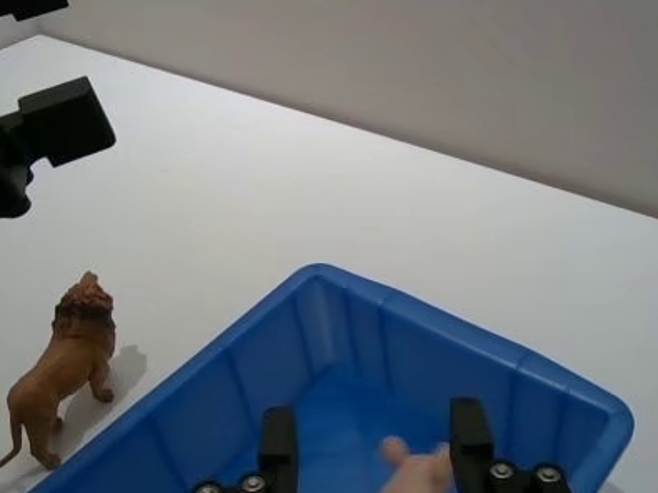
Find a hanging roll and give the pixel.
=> Hanging roll not visible.
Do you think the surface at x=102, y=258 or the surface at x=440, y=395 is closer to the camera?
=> surface at x=440, y=395
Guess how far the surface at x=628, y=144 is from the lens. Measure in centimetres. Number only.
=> 45.0
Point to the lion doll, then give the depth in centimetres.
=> x=57, y=387, 35.2 cm
